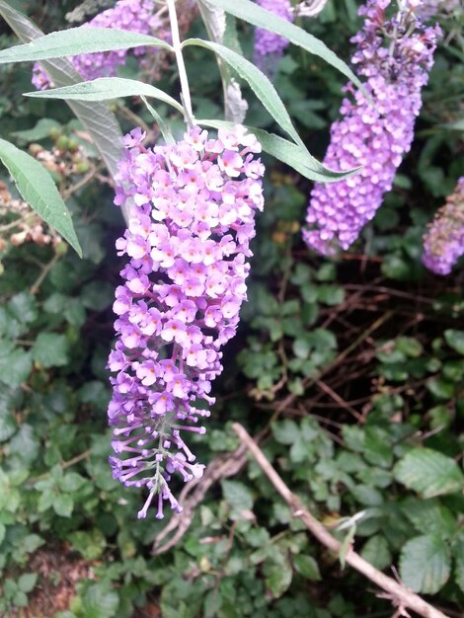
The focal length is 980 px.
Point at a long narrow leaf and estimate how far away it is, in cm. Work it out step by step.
Location: (290, 154)
Edges: (197, 120), (348, 176)
Apparent size = sqrt((348 - 197)^2 + (176 - 120)^2) = 161 px
Actual size ≈ 6.8 cm
Distance = focal length * actual size / apparent size = 980 * 6.8 / 161 = 41.4 cm
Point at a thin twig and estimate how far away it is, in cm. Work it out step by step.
Location: (196, 497)
Edges: (152, 554), (242, 444)
Apparent size = sqrt((242 - 152)^2 + (554 - 444)^2) = 142 px
Actual size ≈ 9.3 cm
Distance = focal length * actual size / apparent size = 980 * 9.3 / 142 = 64.2 cm
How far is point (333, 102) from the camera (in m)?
0.687
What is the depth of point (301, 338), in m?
0.696
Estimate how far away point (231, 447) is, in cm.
64.5
